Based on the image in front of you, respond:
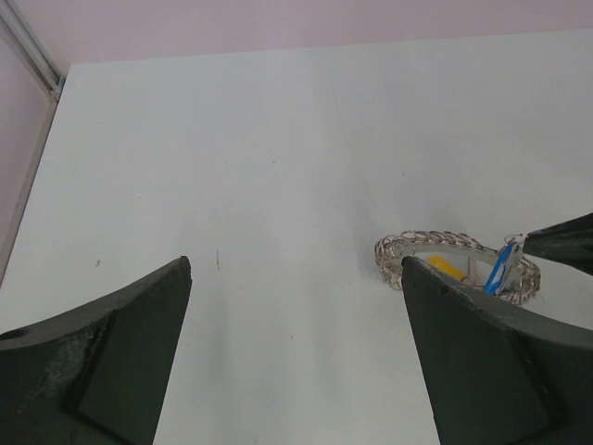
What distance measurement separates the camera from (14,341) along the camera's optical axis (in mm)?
69

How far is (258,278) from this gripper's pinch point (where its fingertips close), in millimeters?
263

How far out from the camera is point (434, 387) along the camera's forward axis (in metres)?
0.118

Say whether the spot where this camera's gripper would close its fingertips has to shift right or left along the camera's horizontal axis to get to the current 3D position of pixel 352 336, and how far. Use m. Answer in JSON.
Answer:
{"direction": "right", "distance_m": 0.057}

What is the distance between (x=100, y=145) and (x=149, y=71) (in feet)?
0.528

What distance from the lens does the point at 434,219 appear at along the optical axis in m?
0.447

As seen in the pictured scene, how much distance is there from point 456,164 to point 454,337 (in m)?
0.440

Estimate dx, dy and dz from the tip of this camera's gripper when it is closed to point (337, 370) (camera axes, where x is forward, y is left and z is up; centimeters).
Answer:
(20.9, -4.0, -12.6)

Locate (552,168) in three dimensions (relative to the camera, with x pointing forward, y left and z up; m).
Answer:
(0.490, -0.346, 0.078)

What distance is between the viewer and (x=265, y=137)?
0.512m

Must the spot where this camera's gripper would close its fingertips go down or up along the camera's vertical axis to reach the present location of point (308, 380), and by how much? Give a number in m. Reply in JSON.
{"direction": "down", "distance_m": 0.134}

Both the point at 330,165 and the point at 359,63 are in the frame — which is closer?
the point at 330,165

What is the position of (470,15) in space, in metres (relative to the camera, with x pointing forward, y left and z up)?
(0.596, -0.283, 0.349)

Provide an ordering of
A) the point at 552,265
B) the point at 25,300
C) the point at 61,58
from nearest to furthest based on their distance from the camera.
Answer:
the point at 25,300 → the point at 552,265 → the point at 61,58

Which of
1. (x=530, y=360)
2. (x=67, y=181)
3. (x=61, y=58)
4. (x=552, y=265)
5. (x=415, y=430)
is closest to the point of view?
(x=530, y=360)

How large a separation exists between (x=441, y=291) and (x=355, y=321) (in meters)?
0.283

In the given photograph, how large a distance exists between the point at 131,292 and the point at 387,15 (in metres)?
0.623

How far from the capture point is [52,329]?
0.079 metres

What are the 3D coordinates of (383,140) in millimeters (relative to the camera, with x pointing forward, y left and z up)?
(512, -118, 120)

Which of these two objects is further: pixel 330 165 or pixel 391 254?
pixel 330 165

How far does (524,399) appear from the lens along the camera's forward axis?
7.1 centimetres

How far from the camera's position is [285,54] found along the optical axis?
1.986 feet

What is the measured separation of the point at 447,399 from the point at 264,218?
0.354 m

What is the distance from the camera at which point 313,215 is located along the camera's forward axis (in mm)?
448

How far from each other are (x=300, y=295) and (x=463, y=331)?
12.07 inches

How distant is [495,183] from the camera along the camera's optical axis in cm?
47.7

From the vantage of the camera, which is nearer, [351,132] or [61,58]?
[351,132]
